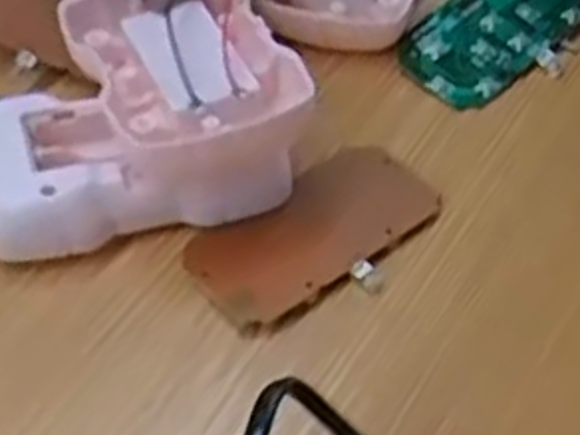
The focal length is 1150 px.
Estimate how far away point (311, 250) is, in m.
0.330
